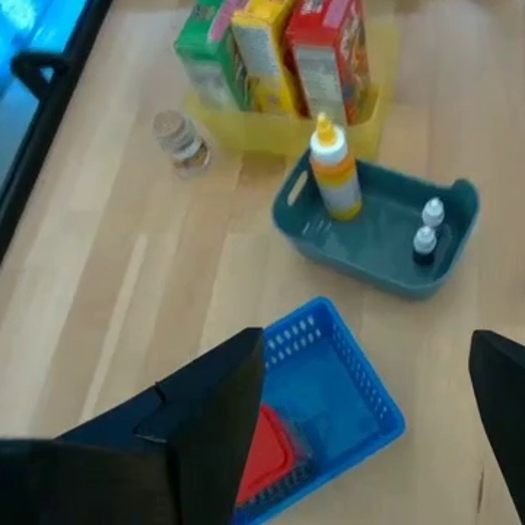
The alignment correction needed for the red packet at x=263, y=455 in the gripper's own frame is 4.7 centimeters left and 15.2 centimeters down.
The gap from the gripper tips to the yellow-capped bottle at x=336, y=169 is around 28.1 centimeters.
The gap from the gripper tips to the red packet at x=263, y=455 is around 20.9 centimeters.
